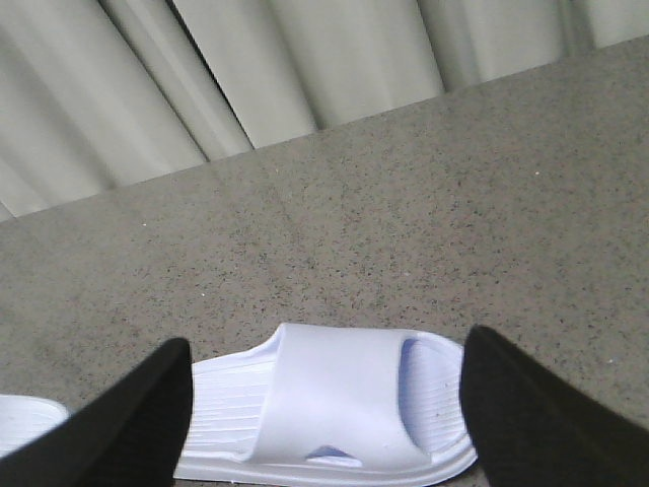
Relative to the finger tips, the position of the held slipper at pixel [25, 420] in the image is lower.
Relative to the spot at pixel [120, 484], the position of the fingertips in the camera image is higher.
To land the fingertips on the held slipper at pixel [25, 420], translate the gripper 25 centimetres to the left, 22 centimetres down and 24 centimetres forward.
